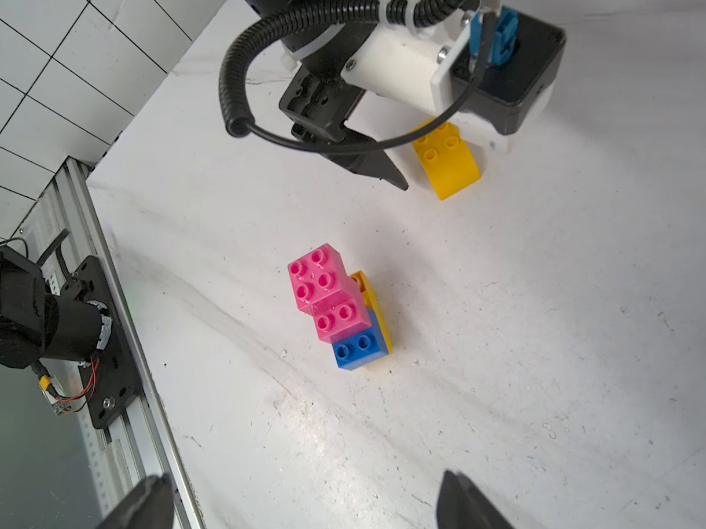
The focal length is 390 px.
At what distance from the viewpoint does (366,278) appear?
30.9cm

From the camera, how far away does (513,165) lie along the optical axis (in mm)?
296

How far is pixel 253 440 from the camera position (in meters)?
0.312

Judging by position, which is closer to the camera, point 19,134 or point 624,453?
point 624,453

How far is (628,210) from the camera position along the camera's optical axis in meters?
0.261

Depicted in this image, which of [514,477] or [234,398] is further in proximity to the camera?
[234,398]

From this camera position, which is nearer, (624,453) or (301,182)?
(624,453)

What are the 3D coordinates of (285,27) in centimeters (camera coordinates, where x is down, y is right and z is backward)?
(-10.4, -3.3, -18.4)

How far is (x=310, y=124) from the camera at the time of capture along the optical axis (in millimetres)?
223

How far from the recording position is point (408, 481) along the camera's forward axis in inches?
10.29

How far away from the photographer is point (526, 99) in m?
0.164

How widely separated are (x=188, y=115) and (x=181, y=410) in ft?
1.077

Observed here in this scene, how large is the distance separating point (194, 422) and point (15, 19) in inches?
19.51

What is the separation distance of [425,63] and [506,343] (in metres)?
0.169

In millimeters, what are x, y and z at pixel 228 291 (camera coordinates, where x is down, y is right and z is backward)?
(25, -123, -366)

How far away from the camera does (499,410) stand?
0.255 m

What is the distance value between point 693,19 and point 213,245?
39.5 cm

